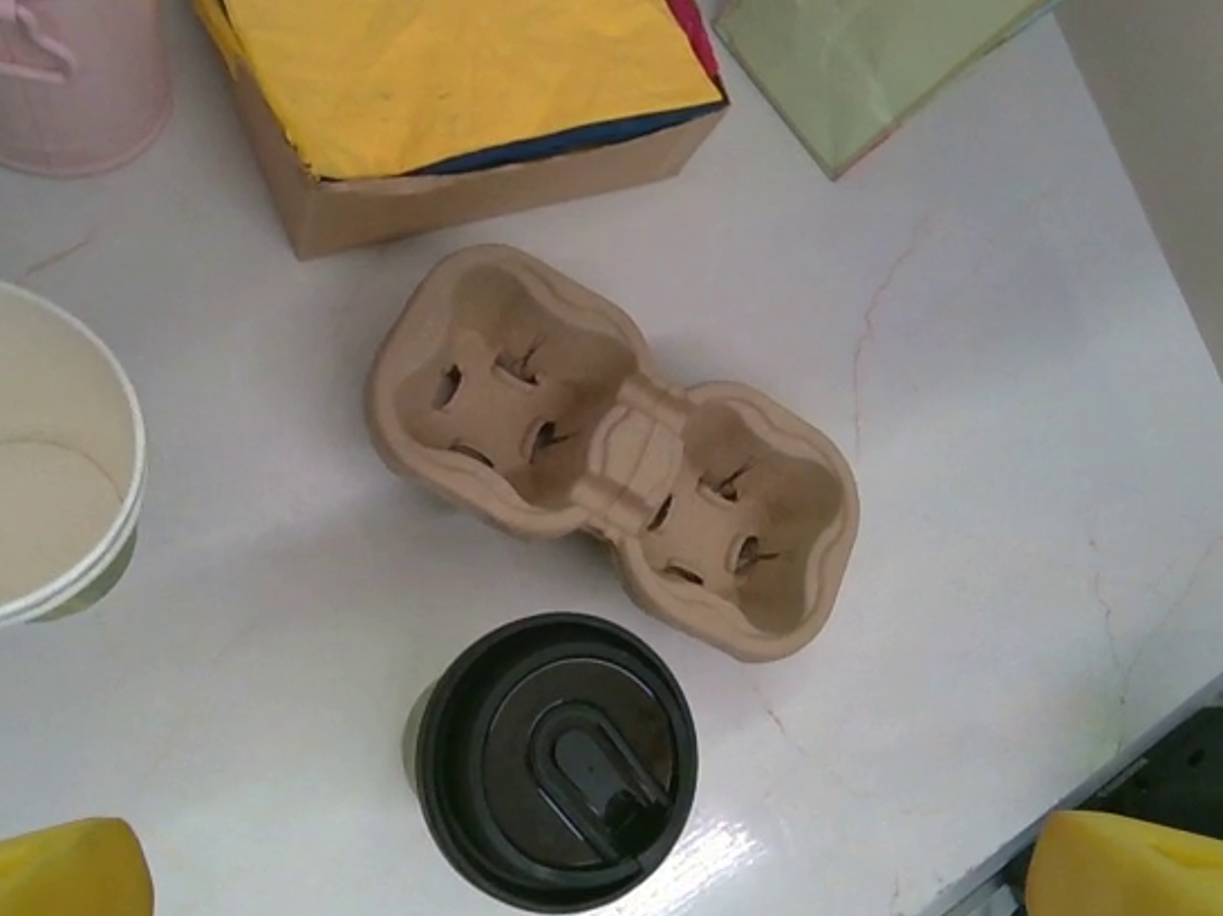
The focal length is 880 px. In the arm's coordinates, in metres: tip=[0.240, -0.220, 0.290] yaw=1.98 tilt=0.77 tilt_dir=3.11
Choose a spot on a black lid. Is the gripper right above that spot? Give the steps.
Black lid: pixel (558, 735)
Where the gripper would land: (320, 777)
Gap right in the picture ~ 0.055 m
Gap up in the picture ~ 0.014 m
Picture right, in the arm's axes = (cos(yaw), sin(yaw)) = (cos(1.98), sin(1.98)) = (-0.398, 0.917)
Picture up, in the arm's axes = (-sin(yaw), cos(yaw)) = (-0.917, -0.398)
Move = gap right * picture right + gap up * picture up = 0.055 * (-0.398, 0.917) + 0.014 * (-0.917, -0.398) = (-0.035, 0.045) m
Goal = tip + move = (0.240, -0.220) + (-0.035, 0.045) = (0.205, -0.175) m
Length of the move = sqrt((-0.035)**2 + 0.045**2) = 0.057 m
Lined up (within 0.02 m)? 0.057 >= 0.02, so no
